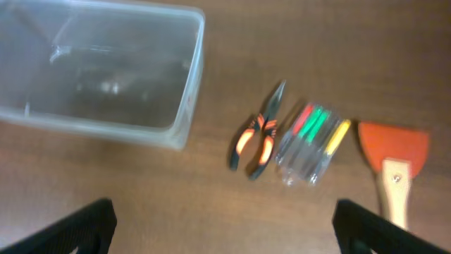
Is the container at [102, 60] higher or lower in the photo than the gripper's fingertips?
The container at [102, 60] is higher in the photo.
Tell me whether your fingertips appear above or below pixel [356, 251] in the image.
In the image, the fingertips are above pixel [356, 251].
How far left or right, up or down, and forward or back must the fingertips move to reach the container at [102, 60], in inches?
8.6 inches to the left, 0.4 inches up and 13.5 inches forward, relative to the hand.
